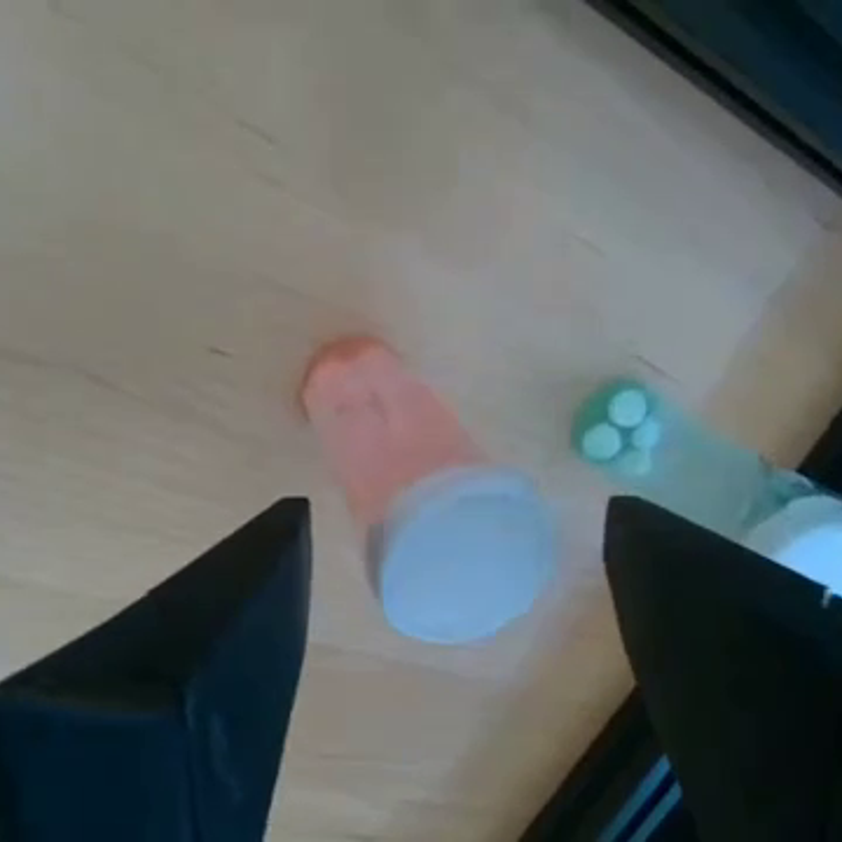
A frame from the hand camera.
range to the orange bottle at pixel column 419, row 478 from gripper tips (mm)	13
